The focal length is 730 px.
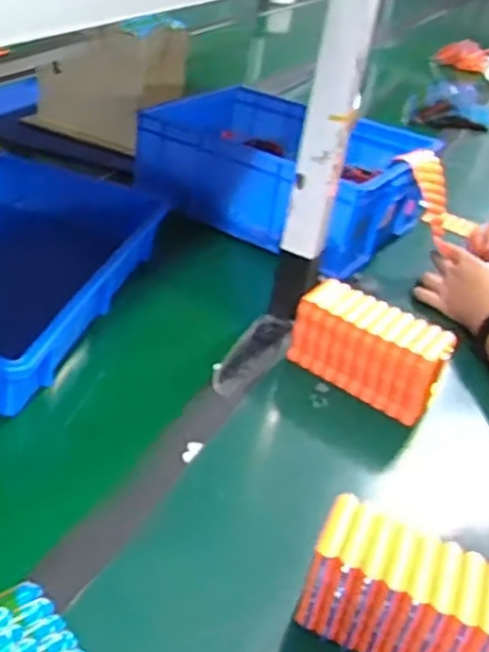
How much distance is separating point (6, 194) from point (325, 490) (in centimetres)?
63.8

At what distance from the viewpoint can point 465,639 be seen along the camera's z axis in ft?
1.729

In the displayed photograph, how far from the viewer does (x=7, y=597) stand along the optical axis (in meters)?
0.547

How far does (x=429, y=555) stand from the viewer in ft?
1.819

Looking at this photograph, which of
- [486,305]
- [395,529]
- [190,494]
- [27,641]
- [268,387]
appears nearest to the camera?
[27,641]

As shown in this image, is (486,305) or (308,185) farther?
(486,305)

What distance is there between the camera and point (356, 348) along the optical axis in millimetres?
826

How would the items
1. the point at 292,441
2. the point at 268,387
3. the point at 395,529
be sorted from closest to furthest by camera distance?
the point at 395,529 < the point at 292,441 < the point at 268,387

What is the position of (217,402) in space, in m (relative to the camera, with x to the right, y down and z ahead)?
(-0.032, 0.078, 0.790)

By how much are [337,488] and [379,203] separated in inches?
19.47

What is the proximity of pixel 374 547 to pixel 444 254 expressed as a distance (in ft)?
2.052

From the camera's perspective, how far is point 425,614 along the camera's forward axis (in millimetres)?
528

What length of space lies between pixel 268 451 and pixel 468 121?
1392mm

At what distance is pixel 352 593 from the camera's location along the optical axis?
557 mm

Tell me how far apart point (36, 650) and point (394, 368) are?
1.484 ft

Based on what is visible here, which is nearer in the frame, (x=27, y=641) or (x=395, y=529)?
(x=27, y=641)

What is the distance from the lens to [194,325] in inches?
37.95

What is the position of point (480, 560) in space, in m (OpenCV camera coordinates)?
(0.161, 0.160, 0.560)

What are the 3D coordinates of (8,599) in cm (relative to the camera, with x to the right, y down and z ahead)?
(-17.6, 19.9, 54.6)

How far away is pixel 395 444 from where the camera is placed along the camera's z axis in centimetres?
81.2

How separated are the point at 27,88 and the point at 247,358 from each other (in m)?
0.838

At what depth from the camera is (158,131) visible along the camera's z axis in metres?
1.122

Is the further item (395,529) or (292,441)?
(292,441)
